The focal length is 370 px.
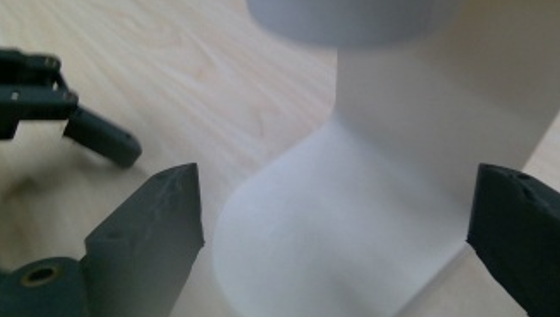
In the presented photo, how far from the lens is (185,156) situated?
23.6 cm

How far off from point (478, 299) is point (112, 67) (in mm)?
302

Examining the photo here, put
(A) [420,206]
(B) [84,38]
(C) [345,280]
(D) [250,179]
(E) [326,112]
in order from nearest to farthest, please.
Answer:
(C) [345,280] → (A) [420,206] → (D) [250,179] → (E) [326,112] → (B) [84,38]

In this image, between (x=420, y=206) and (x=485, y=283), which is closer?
(x=485, y=283)

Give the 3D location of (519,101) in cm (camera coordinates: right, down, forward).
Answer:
(9.4, -2.2, 14.0)

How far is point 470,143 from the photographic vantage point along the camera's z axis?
0.545 feet

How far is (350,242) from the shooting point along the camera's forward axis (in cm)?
17.6

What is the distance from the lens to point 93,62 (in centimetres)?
31.7

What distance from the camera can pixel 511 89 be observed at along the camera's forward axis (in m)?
0.140

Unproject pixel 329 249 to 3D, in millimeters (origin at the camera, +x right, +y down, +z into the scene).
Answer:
(24, 43, 175)

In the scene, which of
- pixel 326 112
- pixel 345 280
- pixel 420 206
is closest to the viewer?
pixel 345 280

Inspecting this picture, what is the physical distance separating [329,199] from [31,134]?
0.210 metres

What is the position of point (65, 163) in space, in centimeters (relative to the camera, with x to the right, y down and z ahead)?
(-13.4, 0.3, 24.2)

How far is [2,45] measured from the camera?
1.133ft

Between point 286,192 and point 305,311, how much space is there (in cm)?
6.3

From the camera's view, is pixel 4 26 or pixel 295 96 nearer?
pixel 295 96

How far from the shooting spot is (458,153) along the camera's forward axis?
17.3 centimetres

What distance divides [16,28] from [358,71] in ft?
1.122

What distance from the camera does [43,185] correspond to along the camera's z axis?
0.758 feet

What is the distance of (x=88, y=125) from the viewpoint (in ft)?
0.697

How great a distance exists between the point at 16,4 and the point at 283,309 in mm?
426

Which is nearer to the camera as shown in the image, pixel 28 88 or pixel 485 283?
pixel 485 283

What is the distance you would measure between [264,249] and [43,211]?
134 mm
